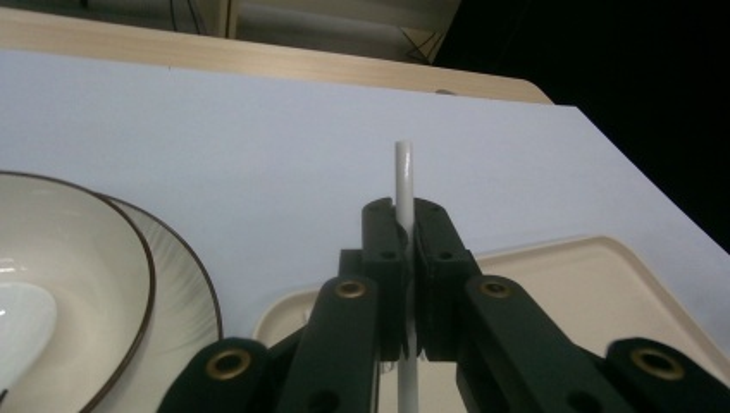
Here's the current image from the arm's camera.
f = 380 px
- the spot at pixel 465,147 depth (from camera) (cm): 41.8
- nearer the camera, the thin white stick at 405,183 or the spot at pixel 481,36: thin white stick at 405,183
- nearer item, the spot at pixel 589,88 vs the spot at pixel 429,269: spot at pixel 429,269
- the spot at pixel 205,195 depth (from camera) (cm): 25.9
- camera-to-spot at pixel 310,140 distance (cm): 33.4
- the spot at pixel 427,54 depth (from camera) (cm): 219.1
